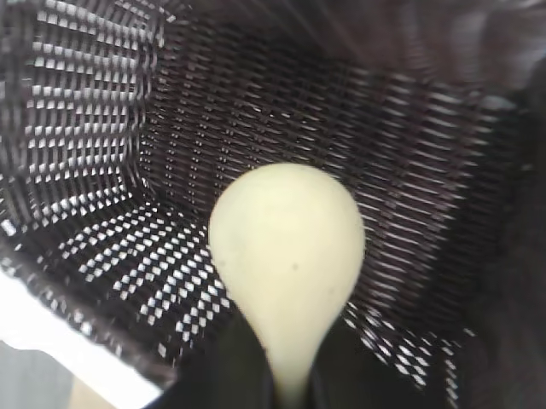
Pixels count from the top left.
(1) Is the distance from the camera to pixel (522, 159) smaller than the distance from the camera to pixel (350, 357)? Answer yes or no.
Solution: no
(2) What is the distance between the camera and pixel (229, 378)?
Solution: 7.1 cm
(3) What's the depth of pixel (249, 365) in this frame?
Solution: 7.5 cm
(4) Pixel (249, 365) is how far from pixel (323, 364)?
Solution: 1.3 cm
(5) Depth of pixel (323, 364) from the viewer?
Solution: 7.5 cm
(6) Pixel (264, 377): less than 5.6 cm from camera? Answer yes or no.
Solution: no
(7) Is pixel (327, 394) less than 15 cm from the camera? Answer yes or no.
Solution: yes
